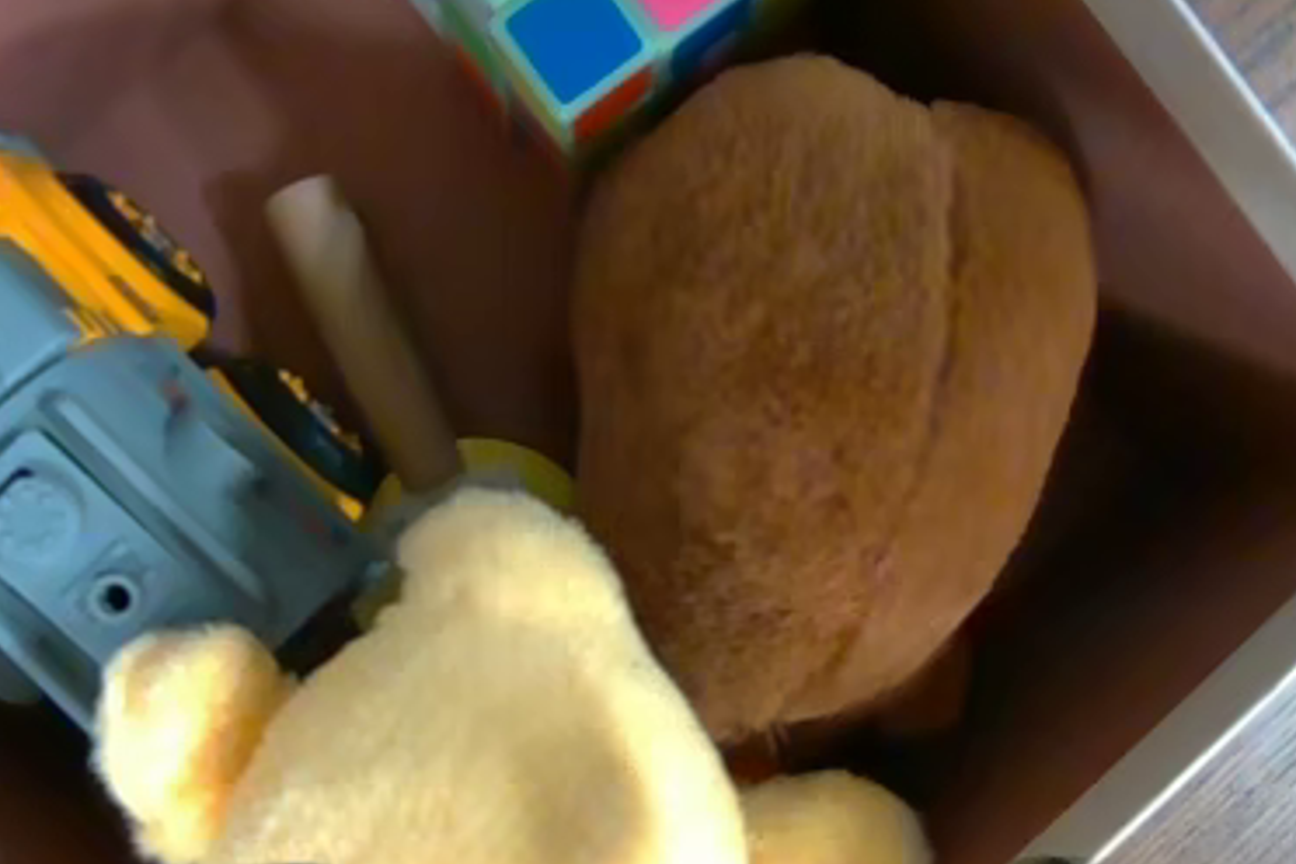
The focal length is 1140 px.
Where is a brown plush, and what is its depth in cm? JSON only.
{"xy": [837, 280], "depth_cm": 14.9}
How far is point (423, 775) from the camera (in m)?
0.119
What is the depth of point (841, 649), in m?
0.158
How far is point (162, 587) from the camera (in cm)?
15.6
